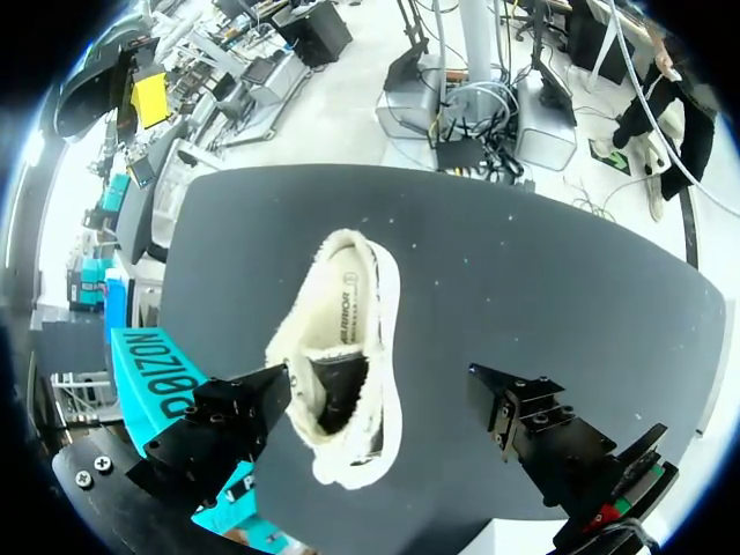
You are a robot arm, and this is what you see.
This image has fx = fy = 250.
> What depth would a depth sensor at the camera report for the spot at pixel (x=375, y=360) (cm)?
16.0
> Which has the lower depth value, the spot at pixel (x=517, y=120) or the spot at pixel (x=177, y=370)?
spot at pixel (x=177, y=370)
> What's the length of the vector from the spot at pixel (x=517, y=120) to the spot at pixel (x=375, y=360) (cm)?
103.3
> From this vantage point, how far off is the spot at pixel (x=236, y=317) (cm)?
32.1
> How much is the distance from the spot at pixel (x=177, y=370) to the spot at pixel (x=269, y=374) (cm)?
40.7
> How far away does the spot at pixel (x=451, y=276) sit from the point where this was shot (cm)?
22.8
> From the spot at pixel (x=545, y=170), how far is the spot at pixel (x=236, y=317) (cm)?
112.5
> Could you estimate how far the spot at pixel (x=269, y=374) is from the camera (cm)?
9.1
